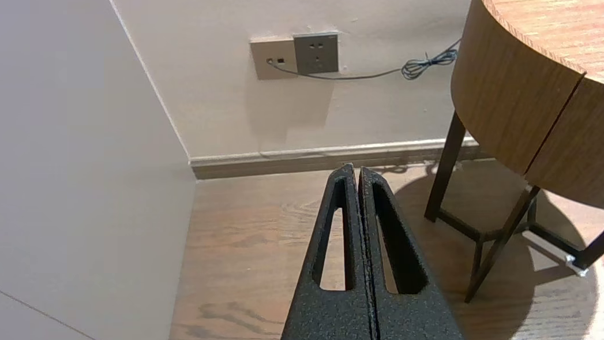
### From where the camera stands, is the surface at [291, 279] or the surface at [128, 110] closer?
the surface at [128, 110]

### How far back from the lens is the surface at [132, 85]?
28.3 in

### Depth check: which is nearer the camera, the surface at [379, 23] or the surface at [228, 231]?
the surface at [379, 23]

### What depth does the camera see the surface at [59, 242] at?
19.1 in

